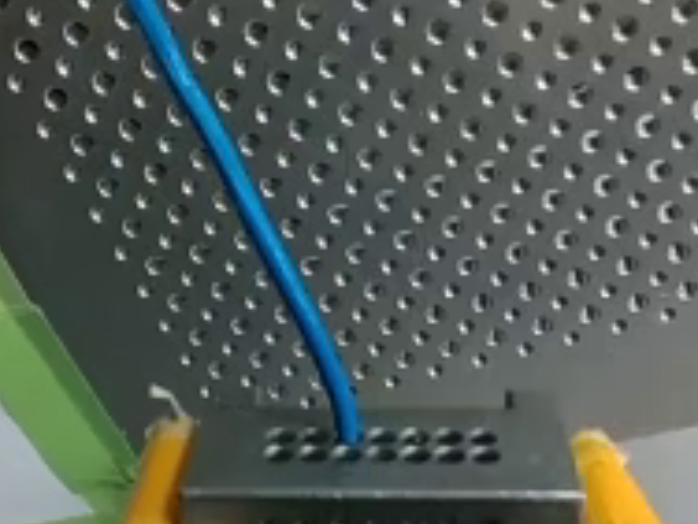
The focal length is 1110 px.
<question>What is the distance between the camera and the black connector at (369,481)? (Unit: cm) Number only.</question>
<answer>11.2</answer>
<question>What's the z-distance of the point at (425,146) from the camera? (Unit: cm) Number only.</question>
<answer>41.9</answer>
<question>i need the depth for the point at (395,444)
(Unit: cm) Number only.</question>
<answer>11.9</answer>
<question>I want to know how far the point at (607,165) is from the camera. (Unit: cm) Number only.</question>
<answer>41.7</answer>
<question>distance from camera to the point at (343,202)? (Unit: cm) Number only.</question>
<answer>43.3</answer>
